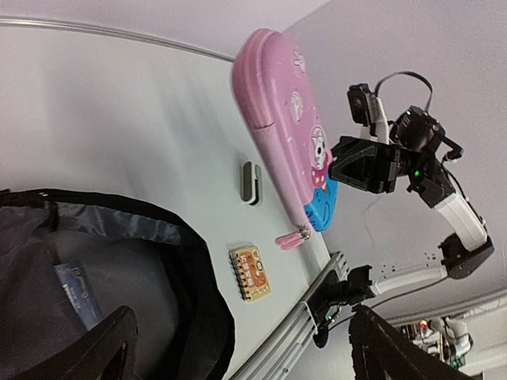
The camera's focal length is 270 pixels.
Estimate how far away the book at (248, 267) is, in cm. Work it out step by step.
Real size ≈ 10.8 cm
Endpoints: (242, 247), (258, 298)
Size in pixels = √((258 − 242)² + (298 − 247)²) = 53 px
Depth = focal length × real size / size in pixels = 270 × 10.8 / 53 = 55.0 cm
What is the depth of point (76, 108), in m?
0.360
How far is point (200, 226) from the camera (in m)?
0.477
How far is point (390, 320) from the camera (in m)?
0.757
